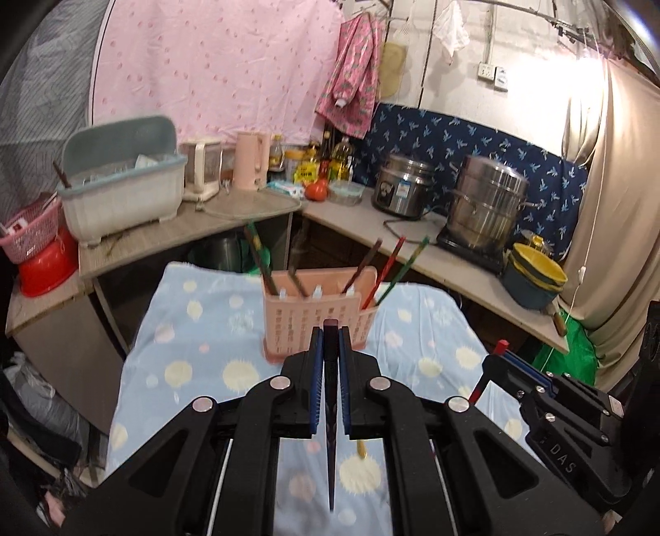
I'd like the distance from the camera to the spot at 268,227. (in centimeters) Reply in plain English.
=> 103.5 centimeters or so.
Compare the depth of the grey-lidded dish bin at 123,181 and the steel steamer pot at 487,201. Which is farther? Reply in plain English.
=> The steel steamer pot.
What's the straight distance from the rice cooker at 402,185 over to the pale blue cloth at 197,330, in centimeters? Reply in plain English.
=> It's about 90.2 centimeters.
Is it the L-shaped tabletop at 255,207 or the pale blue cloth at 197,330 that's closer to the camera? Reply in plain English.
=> The pale blue cloth is closer to the camera.
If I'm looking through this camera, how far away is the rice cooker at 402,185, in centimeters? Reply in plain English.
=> 97.7 centimeters.
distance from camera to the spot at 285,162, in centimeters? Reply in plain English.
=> About 112.9 centimeters.
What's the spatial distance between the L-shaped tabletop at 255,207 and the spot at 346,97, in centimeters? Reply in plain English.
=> approx 75.2 centimeters
